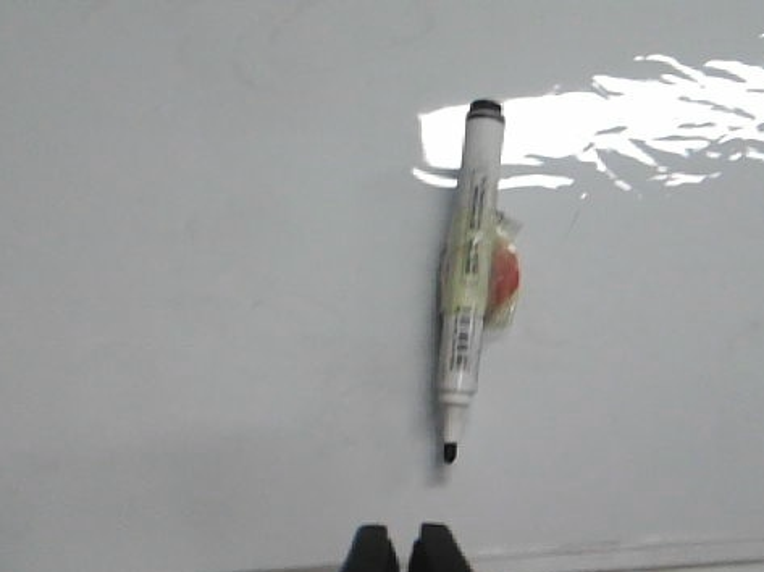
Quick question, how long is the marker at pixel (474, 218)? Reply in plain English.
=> Judging from the image, the marker at pixel (474, 218) is about 13.2 cm long.
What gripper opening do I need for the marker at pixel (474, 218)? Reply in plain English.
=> The physical width of the marker at pixel (474, 218) comes out to 1.8 cm.
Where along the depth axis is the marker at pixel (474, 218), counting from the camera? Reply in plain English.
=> Seen from the camera, the marker at pixel (474, 218) lies at a depth of 29.1 cm.
